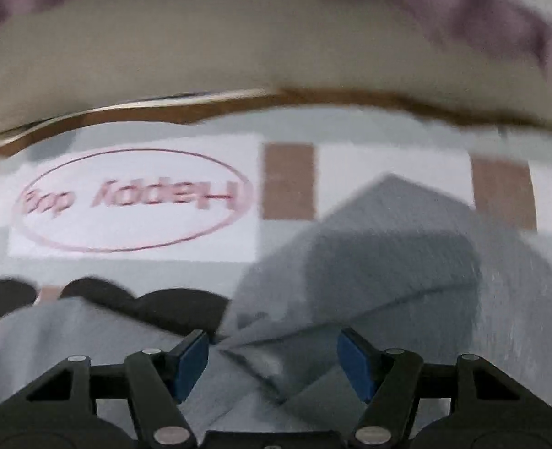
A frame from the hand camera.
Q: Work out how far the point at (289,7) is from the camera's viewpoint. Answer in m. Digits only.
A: 0.167
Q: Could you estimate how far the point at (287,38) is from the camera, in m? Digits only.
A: 0.199
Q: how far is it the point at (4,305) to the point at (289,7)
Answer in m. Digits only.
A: 0.408
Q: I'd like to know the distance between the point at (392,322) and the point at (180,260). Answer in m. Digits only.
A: 0.173
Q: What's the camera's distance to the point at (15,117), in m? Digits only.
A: 0.264
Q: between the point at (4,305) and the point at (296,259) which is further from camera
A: point at (4,305)
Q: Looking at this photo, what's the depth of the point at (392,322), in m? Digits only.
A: 0.227
